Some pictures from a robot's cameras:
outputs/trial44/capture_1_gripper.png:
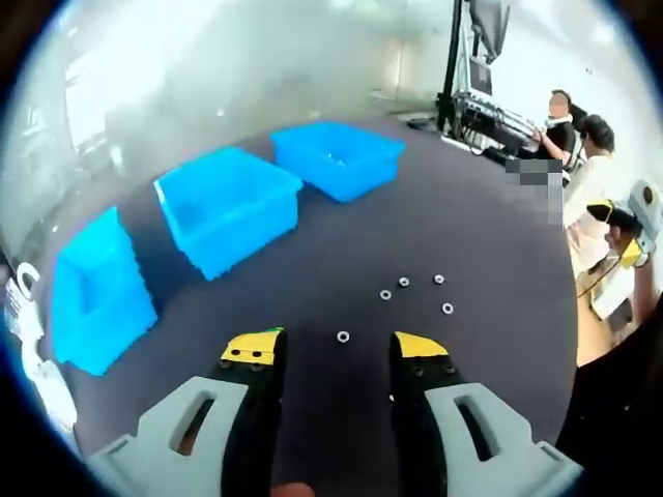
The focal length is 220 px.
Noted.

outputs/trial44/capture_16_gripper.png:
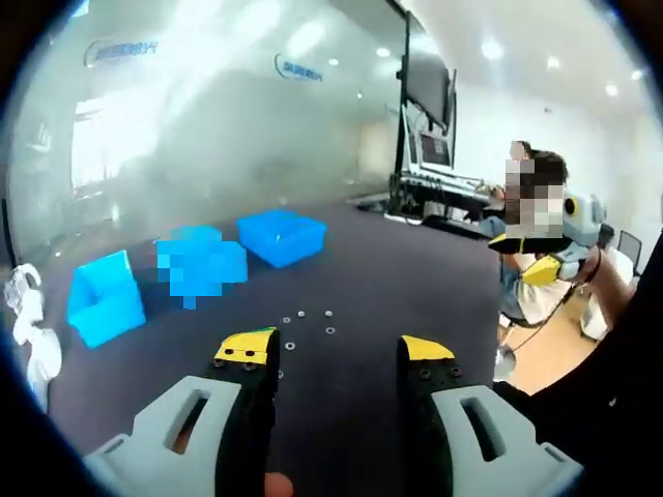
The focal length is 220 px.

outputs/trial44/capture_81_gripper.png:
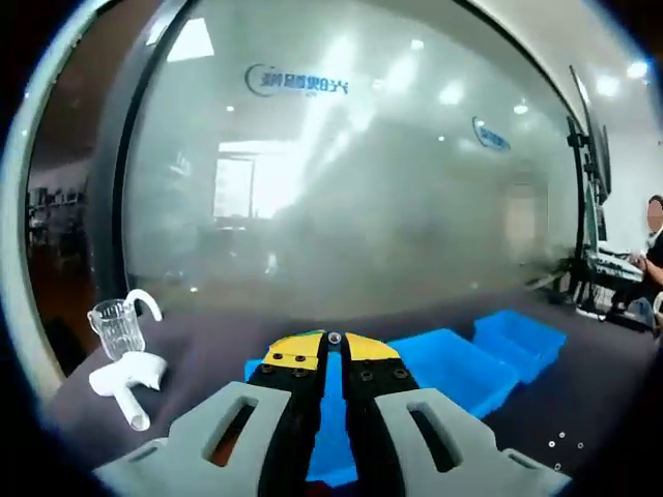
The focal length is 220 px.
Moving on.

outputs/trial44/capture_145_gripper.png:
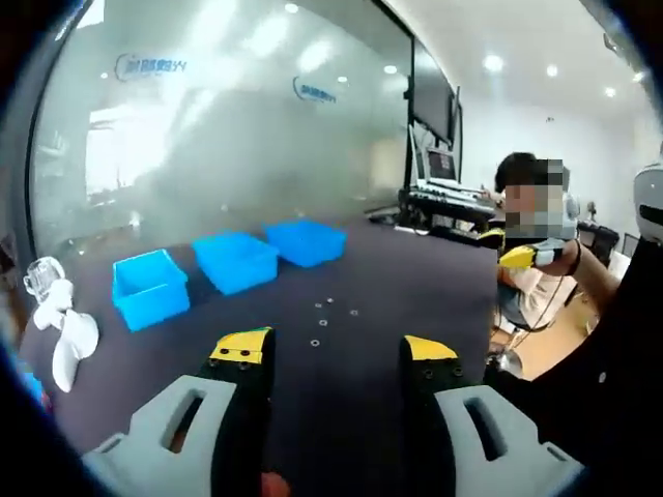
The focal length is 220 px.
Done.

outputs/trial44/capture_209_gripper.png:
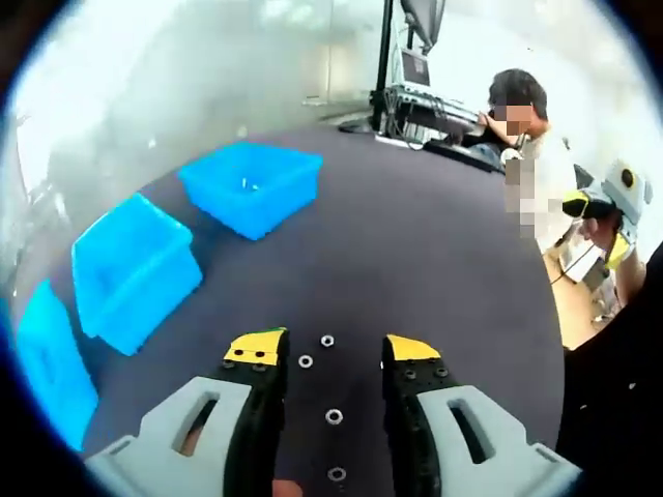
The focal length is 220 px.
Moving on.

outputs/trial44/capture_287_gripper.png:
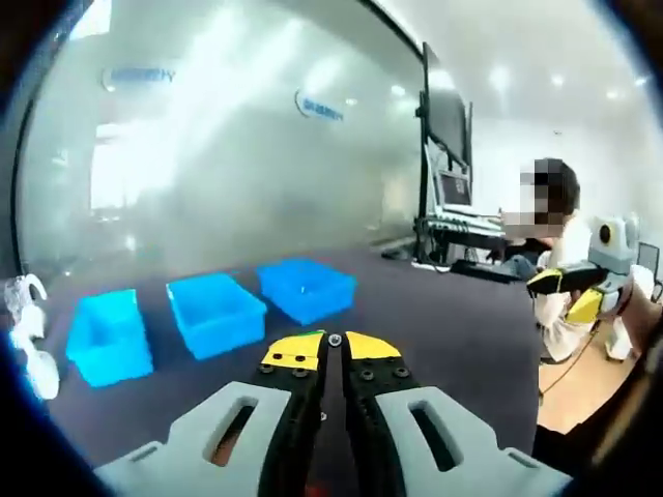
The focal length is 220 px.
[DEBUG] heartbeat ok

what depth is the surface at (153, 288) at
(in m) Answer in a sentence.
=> It's 0.353 meters away.
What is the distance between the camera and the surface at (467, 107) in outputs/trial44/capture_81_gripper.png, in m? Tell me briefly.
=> Somewhere near 0.516 meters.
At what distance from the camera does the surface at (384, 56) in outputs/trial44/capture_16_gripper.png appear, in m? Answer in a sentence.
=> I'd estimate 0.993 meters.
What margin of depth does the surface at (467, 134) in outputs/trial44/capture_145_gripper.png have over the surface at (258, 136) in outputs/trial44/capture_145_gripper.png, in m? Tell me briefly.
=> 2.247 meters, approximately.
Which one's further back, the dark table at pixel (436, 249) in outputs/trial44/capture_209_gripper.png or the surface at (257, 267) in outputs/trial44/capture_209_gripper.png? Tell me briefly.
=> Looks like the dark table at pixel (436, 249) in outputs/trial44/capture_209_gripper.png.
